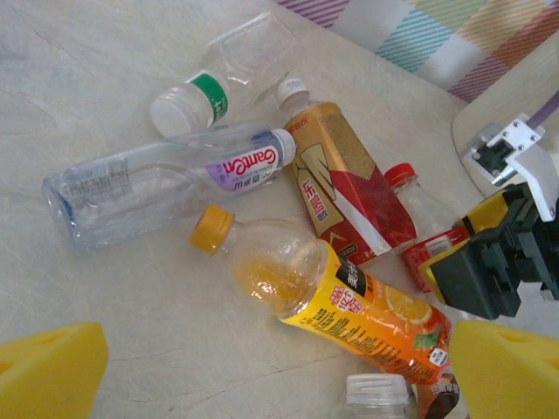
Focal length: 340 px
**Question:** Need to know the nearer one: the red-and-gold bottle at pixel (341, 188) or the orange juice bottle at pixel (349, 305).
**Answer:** That would be the orange juice bottle.

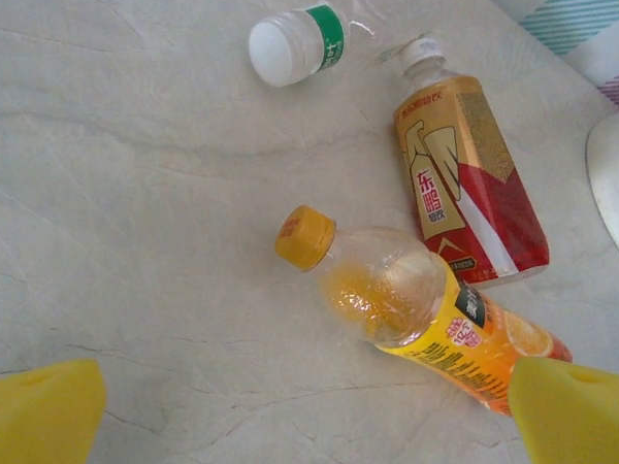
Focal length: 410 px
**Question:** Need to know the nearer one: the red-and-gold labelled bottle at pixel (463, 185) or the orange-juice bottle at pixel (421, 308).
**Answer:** That would be the orange-juice bottle.

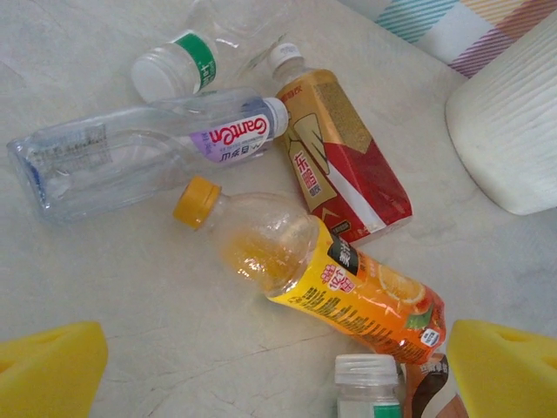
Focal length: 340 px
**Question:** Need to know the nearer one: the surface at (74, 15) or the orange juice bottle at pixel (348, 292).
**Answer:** That would be the orange juice bottle at pixel (348, 292).

